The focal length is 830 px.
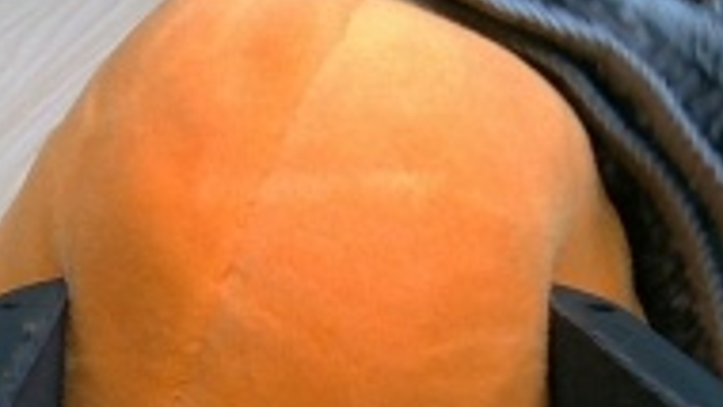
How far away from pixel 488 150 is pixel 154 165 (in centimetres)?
3.5

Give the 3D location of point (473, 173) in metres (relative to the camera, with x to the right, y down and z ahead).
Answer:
(0.011, -0.003, 0.088)

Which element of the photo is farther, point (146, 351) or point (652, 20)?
point (652, 20)

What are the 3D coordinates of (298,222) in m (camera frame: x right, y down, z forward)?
(-0.006, 0.002, 0.080)

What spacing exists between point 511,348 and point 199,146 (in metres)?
0.037

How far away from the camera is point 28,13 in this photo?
405 millimetres

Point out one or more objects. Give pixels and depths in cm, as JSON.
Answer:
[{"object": "ball", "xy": [310, 287], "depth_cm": 7.8}]

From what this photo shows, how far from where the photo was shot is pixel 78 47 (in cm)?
38.1

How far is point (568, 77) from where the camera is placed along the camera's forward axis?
138 millimetres

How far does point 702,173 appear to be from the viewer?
14.0 centimetres

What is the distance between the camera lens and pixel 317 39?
0.090 meters

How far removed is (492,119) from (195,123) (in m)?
0.038

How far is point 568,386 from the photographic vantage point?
8.8 cm

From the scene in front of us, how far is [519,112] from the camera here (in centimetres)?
11.4

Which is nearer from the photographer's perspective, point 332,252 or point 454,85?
point 332,252

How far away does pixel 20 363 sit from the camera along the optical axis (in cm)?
7.1

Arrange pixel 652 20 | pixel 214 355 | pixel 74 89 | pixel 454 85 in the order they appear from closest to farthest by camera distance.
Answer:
pixel 214 355 < pixel 454 85 < pixel 652 20 < pixel 74 89
